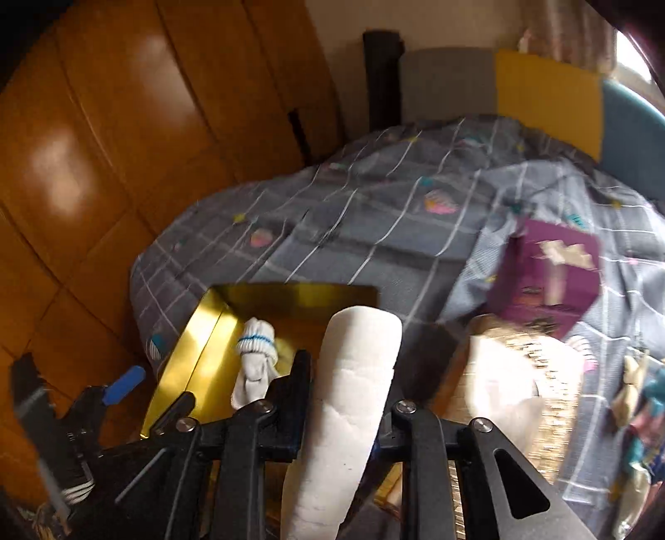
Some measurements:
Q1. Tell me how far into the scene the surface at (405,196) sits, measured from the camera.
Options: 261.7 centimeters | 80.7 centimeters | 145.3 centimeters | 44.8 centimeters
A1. 44.8 centimeters

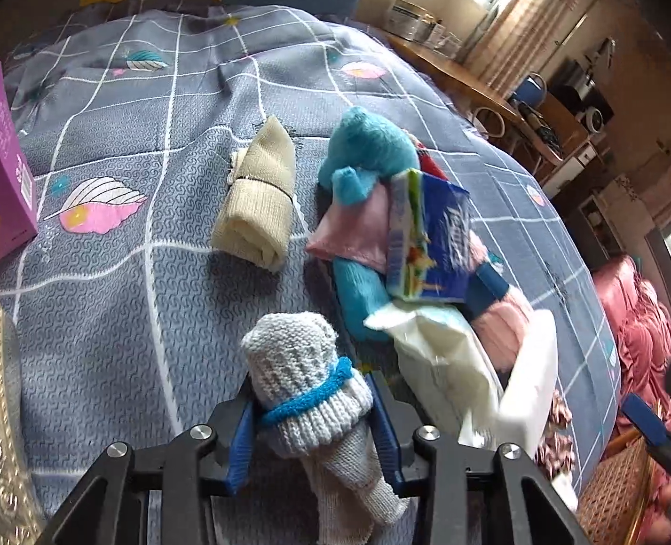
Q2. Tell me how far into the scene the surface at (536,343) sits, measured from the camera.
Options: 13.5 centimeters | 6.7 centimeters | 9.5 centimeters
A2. 13.5 centimeters

